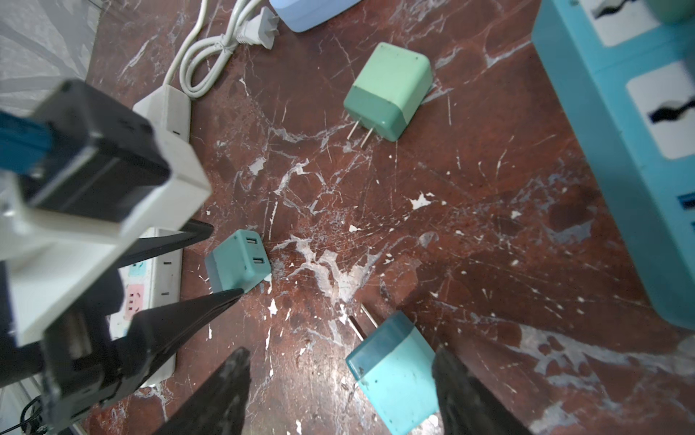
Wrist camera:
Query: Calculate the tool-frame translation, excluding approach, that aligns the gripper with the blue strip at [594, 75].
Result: Right: 0.111 metres, up: 0.092 metres.
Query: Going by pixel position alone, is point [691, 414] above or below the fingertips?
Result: Below.
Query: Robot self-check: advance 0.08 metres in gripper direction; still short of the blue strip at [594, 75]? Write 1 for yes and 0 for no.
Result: 0
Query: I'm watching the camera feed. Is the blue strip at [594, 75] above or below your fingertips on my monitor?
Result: Above.
